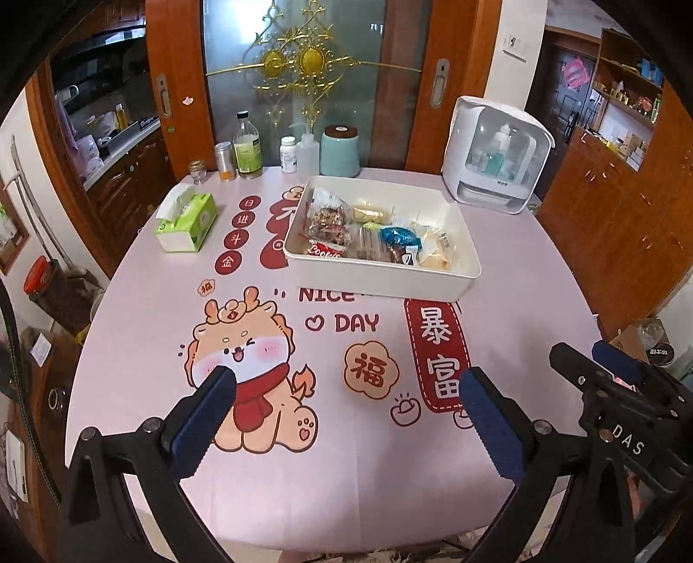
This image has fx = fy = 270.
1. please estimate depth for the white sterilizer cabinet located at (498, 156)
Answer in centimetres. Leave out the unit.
54.5
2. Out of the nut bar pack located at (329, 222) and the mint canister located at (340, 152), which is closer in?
nut bar pack
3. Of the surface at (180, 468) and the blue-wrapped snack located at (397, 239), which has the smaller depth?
surface at (180, 468)
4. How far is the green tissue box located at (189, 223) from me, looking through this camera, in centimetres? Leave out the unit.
45.4
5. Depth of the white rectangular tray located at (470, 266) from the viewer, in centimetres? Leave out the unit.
42.0
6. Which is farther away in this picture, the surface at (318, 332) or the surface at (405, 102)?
surface at (405, 102)
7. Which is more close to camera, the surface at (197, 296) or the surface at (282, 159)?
surface at (197, 296)
